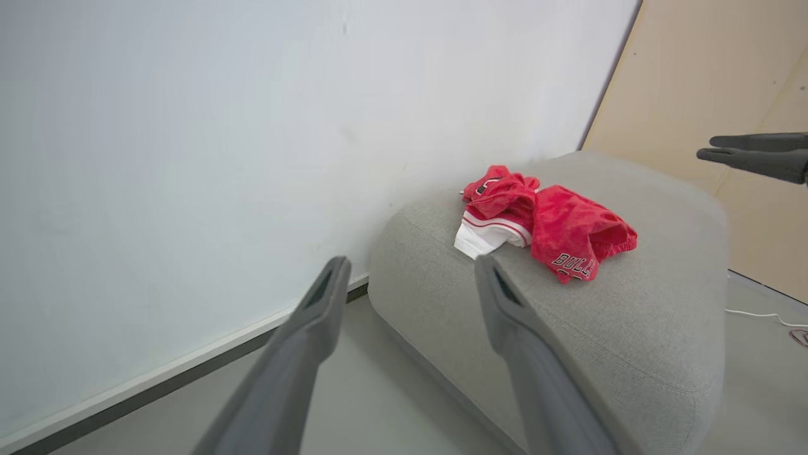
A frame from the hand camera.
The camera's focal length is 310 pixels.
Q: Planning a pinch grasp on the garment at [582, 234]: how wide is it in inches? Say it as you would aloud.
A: Five inches.
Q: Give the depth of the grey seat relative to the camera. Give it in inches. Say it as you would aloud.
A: Sixteen inches.
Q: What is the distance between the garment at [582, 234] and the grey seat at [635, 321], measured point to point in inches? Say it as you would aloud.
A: Five inches.
